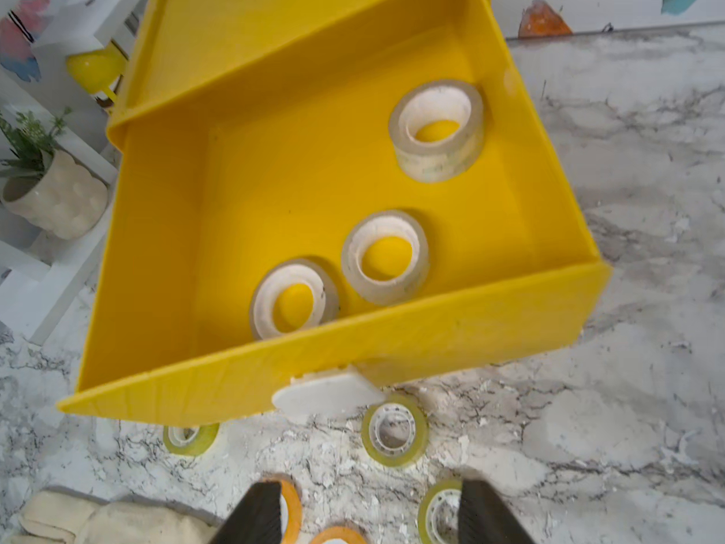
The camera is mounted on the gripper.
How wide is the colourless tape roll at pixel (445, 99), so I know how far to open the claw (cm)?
~4.3 cm.
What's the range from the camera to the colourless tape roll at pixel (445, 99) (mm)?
~193 mm.
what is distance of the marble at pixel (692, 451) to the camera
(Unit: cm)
~23.8 cm.
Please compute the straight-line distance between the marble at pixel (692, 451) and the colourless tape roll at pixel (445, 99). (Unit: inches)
~9.7 in.
